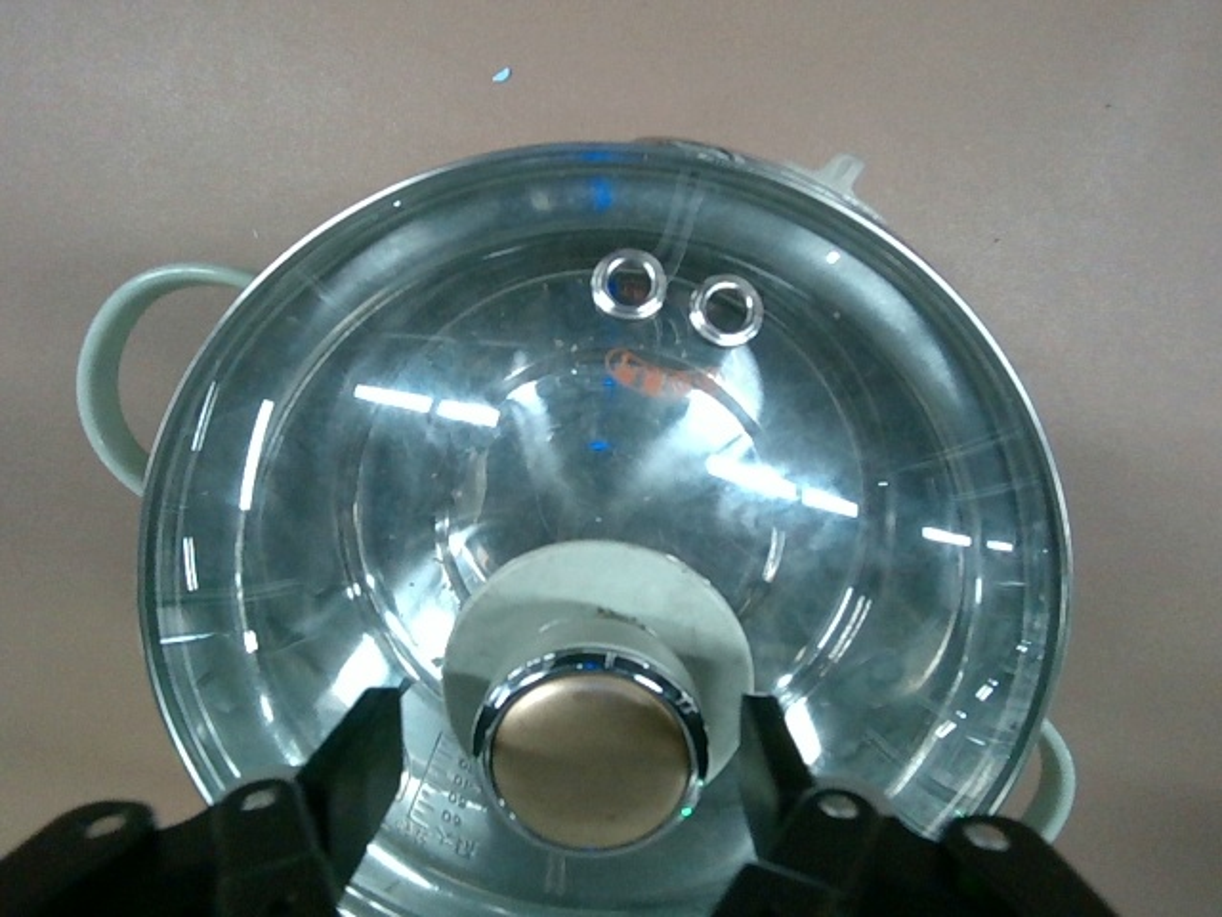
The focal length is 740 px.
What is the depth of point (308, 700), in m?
0.216
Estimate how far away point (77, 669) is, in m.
0.345
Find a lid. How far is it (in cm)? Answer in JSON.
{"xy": [663, 348], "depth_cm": 19.1}
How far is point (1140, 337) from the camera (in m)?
0.305
